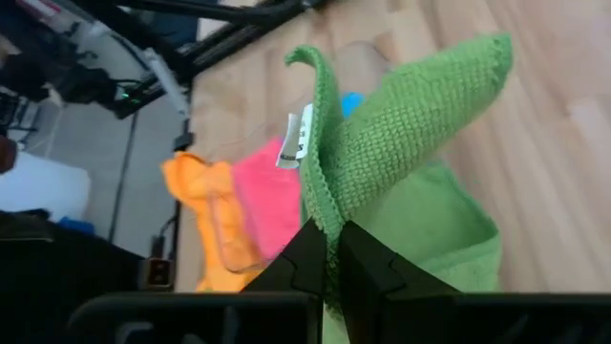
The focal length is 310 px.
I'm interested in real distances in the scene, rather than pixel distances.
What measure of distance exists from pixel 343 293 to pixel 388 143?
0.185 feet

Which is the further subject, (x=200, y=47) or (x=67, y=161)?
(x=67, y=161)

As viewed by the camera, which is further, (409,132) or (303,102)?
(303,102)

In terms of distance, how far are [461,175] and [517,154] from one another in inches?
2.19

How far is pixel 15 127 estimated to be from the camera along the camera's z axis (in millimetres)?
3421

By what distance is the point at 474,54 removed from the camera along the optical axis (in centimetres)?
12.6

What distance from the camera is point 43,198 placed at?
2.30 m

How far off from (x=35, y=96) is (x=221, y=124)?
13.272ft

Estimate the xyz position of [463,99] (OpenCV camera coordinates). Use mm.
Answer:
(64, -29, 122)

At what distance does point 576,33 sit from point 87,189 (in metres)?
3.09

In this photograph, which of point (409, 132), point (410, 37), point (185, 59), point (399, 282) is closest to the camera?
point (399, 282)

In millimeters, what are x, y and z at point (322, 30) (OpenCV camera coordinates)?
(32, -242, 518)

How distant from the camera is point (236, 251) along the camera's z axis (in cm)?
43.3

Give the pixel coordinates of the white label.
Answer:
(294, 139)

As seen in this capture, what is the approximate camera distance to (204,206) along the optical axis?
49.4 centimetres

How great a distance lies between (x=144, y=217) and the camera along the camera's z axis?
2.04 m

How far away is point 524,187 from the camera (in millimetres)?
298

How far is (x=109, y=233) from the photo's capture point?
219.9 centimetres
